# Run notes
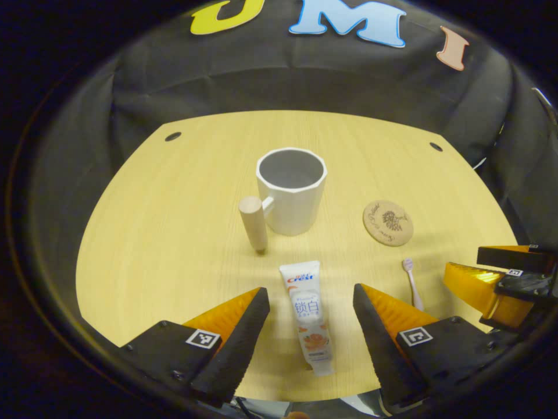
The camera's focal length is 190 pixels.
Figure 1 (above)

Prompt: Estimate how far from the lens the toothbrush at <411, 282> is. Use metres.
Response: Looks like 0.20 meters.

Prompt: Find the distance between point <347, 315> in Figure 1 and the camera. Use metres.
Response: That's 0.19 meters.

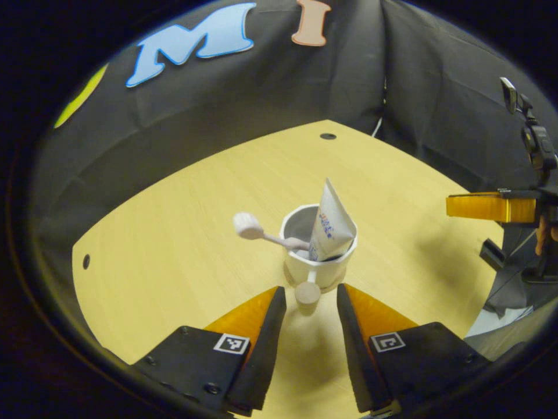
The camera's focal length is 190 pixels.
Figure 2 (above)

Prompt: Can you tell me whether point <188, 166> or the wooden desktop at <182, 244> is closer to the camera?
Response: The wooden desktop at <182, 244> is closer.

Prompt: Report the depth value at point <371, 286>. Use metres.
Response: It's about 0.23 meters away.

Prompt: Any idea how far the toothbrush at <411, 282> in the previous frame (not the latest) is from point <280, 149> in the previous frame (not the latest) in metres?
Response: Just about 0.29 meters.

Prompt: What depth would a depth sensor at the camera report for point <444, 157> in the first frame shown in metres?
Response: Somewhere near 0.41 meters.

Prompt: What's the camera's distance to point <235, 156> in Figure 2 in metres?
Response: It's roughly 0.53 meters from the lens.

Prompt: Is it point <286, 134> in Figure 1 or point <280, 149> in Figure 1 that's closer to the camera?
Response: Point <280, 149> in Figure 1 is closer to the camera.

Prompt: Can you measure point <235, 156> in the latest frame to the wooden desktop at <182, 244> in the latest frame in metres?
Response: That's roughly 0.34 meters.

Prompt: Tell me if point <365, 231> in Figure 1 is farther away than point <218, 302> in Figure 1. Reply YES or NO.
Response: YES.

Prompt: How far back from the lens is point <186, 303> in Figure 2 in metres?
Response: Close to 0.24 meters.

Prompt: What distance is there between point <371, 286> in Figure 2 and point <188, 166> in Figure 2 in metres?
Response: Close to 0.61 meters.

